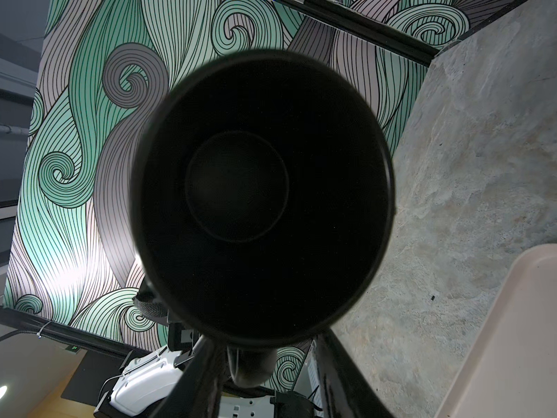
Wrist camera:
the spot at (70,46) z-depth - 57.2 centimeters.
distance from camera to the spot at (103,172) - 63.3 centimeters.
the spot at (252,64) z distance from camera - 6.3 centimeters.
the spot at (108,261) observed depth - 67.7 centimeters.
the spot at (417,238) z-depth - 43.9 centimeters.
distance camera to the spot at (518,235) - 28.6 centimeters.
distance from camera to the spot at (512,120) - 33.8 centimeters.
